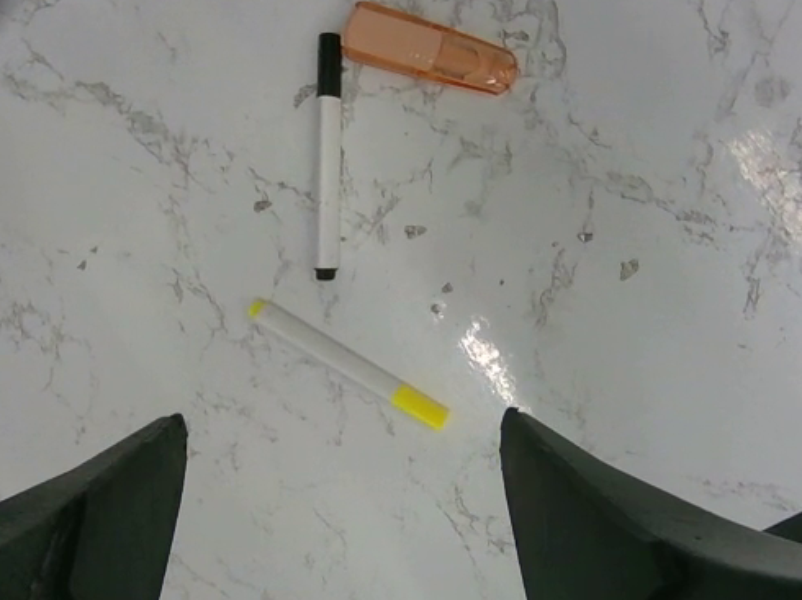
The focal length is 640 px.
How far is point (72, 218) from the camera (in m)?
0.387
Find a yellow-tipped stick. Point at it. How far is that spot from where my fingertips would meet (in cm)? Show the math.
Where the fingertips would meet: at (341, 424), depth ~ 14.9 cm
Yellow-tipped stick: at (347, 363), depth ~ 34.6 cm
Ahead = object depth - fingertip depth = 34.6 - 14.9 = 19.7 cm
Right of the fingertips ~ 0.1 cm
Down from the fingertips ~ -0.8 cm
Straight-line distance = sqrt(ahead**2 + right**2 + down**2) = sqrt(19.7**2 + 0.1**2 + (-0.8)**2) = 19.7 cm
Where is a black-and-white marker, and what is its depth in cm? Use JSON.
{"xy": [328, 154], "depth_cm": 32.5}
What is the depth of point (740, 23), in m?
0.271
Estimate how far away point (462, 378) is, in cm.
33.3
